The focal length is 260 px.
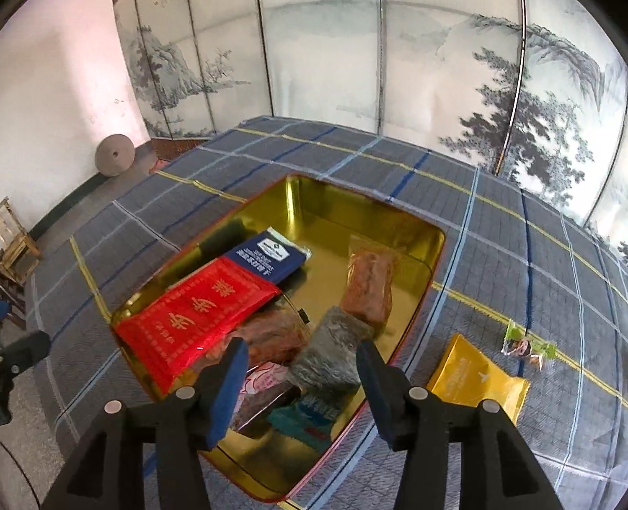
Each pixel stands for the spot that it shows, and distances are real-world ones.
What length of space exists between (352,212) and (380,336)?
0.416 feet

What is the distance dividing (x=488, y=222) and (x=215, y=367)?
0.359 meters

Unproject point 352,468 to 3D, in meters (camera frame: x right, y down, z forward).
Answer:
(0.027, 0.136, 0.122)

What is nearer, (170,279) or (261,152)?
(170,279)

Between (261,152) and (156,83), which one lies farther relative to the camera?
(156,83)

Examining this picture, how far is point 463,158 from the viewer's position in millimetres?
790

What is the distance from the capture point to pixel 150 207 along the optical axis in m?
0.338

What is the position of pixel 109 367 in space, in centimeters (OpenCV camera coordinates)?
(-18.8, 10.0, 16.4)

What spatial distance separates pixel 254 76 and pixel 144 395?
126.6cm

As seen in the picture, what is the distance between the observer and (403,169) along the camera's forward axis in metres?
0.385

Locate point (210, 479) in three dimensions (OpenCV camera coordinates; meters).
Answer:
(-0.068, 0.150, 0.112)

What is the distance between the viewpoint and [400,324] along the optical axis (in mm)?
197

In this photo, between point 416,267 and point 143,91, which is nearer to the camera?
point 416,267

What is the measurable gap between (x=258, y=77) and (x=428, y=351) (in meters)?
1.245

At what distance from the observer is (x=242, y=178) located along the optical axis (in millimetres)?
374

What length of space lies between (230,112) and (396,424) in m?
1.492

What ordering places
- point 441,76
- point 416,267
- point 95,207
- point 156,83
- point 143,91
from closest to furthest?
point 416,267 → point 441,76 → point 156,83 → point 143,91 → point 95,207

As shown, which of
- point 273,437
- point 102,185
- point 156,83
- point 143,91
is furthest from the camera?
point 102,185

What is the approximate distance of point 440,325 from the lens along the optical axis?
0.641ft

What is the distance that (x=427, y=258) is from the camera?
9.05 inches

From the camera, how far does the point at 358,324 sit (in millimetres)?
160

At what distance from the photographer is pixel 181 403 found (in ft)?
0.206

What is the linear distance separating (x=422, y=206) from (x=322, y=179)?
0.471 ft
